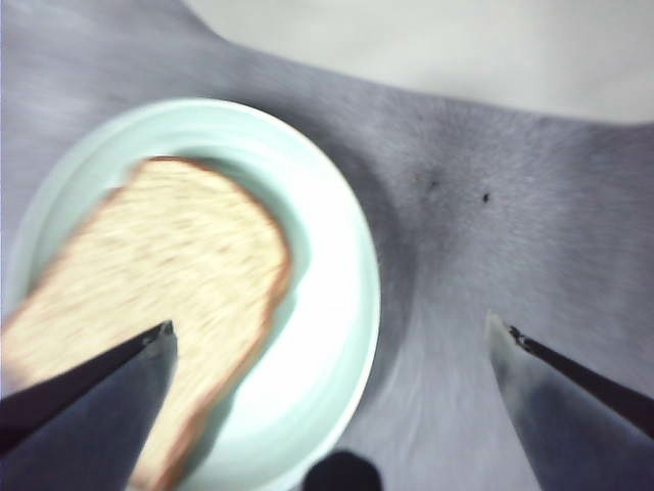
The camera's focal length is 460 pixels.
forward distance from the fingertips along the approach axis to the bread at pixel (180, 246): 0.095 m
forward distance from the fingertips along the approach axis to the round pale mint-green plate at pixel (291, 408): 0.065 m
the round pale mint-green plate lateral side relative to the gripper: left
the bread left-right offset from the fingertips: left 0.075 m
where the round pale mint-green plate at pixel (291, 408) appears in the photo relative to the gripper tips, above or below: below
